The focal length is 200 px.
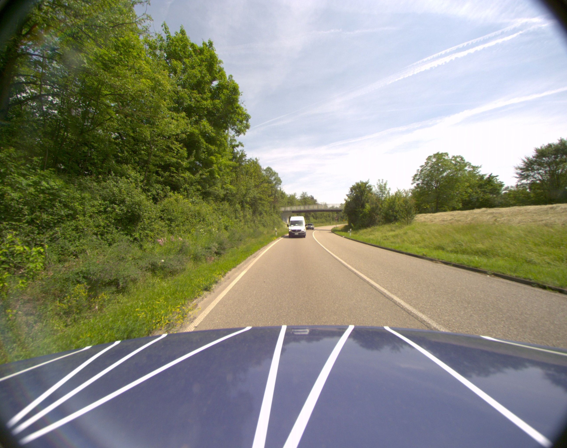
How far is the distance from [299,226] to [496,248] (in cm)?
1744

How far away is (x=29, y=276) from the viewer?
11.5 feet

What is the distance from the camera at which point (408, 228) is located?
59.7 feet

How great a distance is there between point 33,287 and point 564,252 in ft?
45.2

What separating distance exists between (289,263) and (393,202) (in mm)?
21789

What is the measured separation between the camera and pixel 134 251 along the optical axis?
22.1ft

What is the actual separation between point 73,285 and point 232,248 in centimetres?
835

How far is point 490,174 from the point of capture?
126 ft

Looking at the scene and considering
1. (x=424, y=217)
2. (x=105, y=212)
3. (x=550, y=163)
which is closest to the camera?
(x=105, y=212)

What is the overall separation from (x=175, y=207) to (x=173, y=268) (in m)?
5.15

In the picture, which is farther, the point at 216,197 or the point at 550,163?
the point at 550,163

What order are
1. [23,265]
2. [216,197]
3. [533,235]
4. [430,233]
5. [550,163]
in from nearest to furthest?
[23,265]
[533,235]
[430,233]
[216,197]
[550,163]

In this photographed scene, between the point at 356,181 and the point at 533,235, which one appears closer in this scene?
the point at 533,235

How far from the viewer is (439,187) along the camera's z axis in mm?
33284

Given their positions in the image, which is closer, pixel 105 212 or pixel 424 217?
pixel 105 212

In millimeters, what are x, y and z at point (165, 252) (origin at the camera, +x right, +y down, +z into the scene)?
(-4480, 989, 7485)

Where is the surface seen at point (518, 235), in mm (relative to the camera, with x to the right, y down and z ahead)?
(10737, 429, 9145)

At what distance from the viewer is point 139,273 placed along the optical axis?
17.4 feet

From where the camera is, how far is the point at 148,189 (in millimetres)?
10809

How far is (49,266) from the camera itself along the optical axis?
4165 mm

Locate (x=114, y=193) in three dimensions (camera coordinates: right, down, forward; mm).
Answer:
(-5678, -1096, 6652)

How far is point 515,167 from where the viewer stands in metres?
30.5

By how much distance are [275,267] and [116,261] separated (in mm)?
4853
